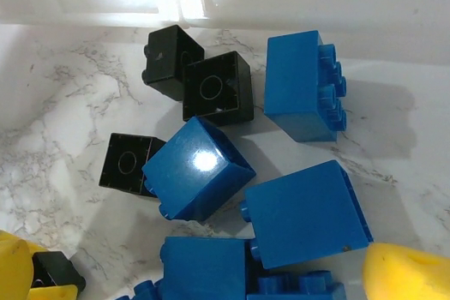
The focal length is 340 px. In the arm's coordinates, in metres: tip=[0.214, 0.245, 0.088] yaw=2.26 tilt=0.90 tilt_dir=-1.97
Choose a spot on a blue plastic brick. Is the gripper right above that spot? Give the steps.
Blue plastic brick: at (304, 80)
Where the gripper would land: (256, 256)
Offset right in the picture ≈ 0.029 m
Offset up in the picture ≈ 0.060 m
Picture right, in the arm's axes = (cos(yaw), sin(yaw)) = (cos(2.26), sin(2.26)) = (-0.636, 0.772)
Picture up, in the arm's axes = (-sin(yaw), cos(yaw)) = (-0.772, -0.636)
Move = offset right × picture right + offset up × picture up = 0.029 × (-0.636, 0.772) + 0.060 × (-0.772, -0.636) = (-0.065, -0.016) m
Target = tip + move = (0.214, 0.245) + (-0.065, -0.016) = (0.149, 0.229) m
Distance to move = √((-0.065)² + (-0.016)²) = 0.067 m
Lined up (within 0.02 m)? 0.067 ≥ 0.02, so no
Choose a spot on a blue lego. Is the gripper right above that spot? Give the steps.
Blue lego: at (198, 170)
Where the gripper would land: (256, 256)
Offset right in the picture ≈ -0.024 m
Offset up in the picture ≈ 0.037 m
Picture right, in the arm's axes = (cos(yaw), sin(yaw)) = (cos(2.26), sin(2.26)) = (-0.636, 0.772)
Picture up, in the arm's axes = (-sin(yaw), cos(yaw)) = (-0.772, -0.636)
Move = offset right × picture right + offset up × picture up = -0.024 × (-0.636, 0.772) + 0.037 × (-0.772, -0.636) = (-0.013, -0.042) m
Target = tip + move = (0.214, 0.245) + (-0.013, -0.042) = (0.201, 0.203) m
Distance to move = √((-0.013)² + (-0.042)²) = 0.044 m
Lined up (within 0.02 m)? 0.044 ≥ 0.02, so no
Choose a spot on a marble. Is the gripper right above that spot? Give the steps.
Marble: at (27, 103)
Where the gripper would land: (256, 256)
Offset right in the picture ≈ -0.212 m
Offset up in the picture ≈ 0.122 m
Picture right, in the arm's axes = (cos(yaw), sin(yaw)) = (cos(2.26), sin(2.26)) = (-0.636, 0.772)
Picture up, in the arm's axes = (-sin(yaw), cos(yaw)) = (-0.772, -0.636)
Move = offset right × picture right + offset up × picture up = -0.212 × (-0.636, 0.772) + 0.122 × (-0.772, -0.636) = (0.041, -0.241) m
Target = tip + move = (0.214, 0.245) + (0.041, -0.241) = (0.255, 0.004) m
Distance to move = √(0.041² + (-0.241)²) = 0.244 m
Lined up (within 0.02 m)? 0.244 ≥ 0.02, so no
